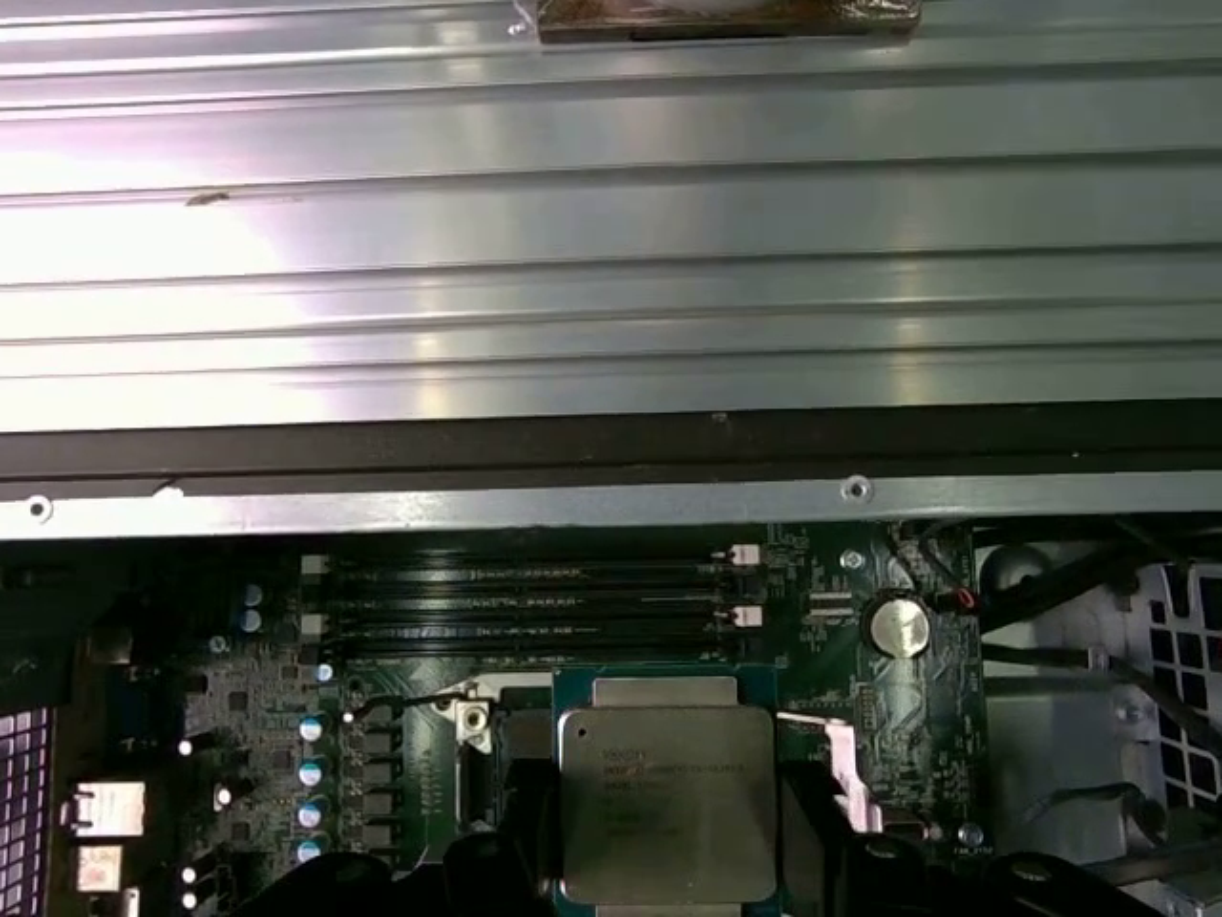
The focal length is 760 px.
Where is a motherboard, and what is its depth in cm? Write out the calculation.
Pixel: (350, 692)
Edge pixels: (107, 732), (984, 714)
Apparent span = √((984 − 107)² + (732 − 714)²) = 877 px
True span ≈ 30.5 cm
Depth = focal length × true span ÷ apparent span = 760 × 30.5 ÷ 877 = 26.4 cm
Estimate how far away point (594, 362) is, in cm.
31.1
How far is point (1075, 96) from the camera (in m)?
0.312
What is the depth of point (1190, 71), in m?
0.310
